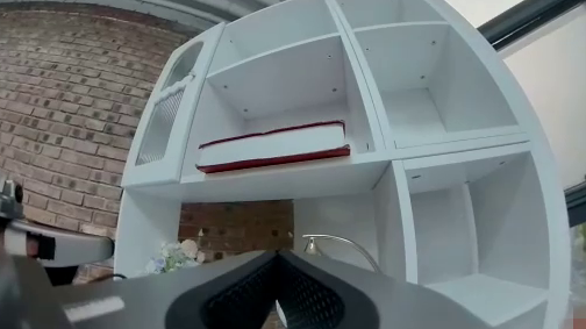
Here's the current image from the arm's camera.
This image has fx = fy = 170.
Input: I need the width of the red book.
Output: ~56 millimeters
